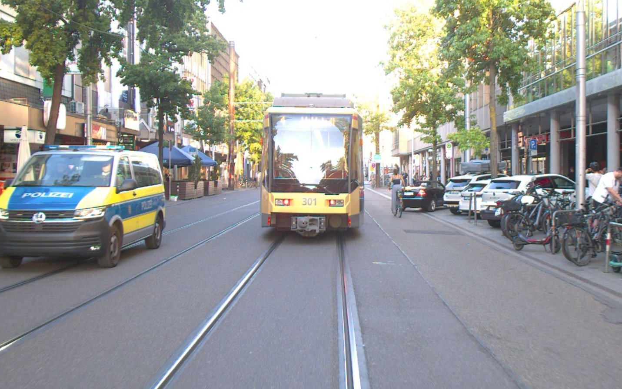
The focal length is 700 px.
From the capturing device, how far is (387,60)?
3933 centimetres

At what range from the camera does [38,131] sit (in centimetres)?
2762

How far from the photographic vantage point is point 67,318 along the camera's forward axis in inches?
306

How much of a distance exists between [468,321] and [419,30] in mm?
31750

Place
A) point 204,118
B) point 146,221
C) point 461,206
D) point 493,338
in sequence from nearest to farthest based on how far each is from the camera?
point 493,338
point 146,221
point 461,206
point 204,118

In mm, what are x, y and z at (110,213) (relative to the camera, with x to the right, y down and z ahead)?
(-3304, 291, 11862)

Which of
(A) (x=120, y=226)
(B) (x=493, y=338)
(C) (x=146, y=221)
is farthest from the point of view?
(C) (x=146, y=221)

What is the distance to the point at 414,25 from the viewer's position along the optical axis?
37.3 metres

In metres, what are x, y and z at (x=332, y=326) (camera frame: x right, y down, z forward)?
(0.23, 1.31, 7.35)

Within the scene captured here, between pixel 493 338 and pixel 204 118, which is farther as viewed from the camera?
pixel 204 118

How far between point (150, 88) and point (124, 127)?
242 centimetres

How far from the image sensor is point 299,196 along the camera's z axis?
15.4m

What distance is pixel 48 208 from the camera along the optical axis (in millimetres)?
11559

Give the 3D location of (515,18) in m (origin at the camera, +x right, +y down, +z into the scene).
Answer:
(6.82, -5.63, 22.93)

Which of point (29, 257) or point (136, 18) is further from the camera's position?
point (136, 18)

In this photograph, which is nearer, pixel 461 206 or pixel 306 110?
pixel 306 110

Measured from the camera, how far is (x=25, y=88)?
32.3 m

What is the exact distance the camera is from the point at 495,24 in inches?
970

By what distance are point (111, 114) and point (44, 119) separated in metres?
13.1

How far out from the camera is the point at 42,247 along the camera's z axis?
37.5ft

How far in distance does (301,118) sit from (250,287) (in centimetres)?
689

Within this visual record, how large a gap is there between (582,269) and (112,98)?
37139mm

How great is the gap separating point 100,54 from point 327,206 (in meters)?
14.5
